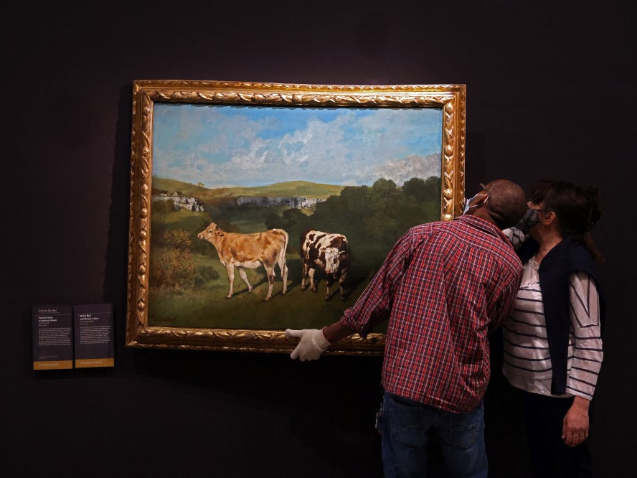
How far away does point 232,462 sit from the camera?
7.83 feet

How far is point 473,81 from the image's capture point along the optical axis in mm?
2326

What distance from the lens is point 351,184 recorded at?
7.39ft

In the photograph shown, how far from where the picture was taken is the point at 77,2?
2.38m

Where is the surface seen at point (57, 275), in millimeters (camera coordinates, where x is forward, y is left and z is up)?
(2363, 1205, -167)

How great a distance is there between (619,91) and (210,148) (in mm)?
1827

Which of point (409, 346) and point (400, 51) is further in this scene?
point (400, 51)

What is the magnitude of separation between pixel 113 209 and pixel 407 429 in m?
1.59

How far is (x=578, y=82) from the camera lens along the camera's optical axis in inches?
91.5

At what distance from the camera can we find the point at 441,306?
1.71 meters

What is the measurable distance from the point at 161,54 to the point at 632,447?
2764 millimetres

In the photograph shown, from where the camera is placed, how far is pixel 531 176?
7.57 feet

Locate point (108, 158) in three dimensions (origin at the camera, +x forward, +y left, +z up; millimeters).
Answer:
(2360, 967, 372)

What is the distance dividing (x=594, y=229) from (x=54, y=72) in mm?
2550

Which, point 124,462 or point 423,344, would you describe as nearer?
point 423,344

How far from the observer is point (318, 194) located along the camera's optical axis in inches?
88.8

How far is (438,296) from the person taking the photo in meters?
1.72

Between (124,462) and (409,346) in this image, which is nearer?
(409,346)

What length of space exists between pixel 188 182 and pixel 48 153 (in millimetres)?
703

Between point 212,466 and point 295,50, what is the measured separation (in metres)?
1.95

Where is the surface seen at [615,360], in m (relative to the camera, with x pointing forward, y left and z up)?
(2.33, -1.32, -0.54)
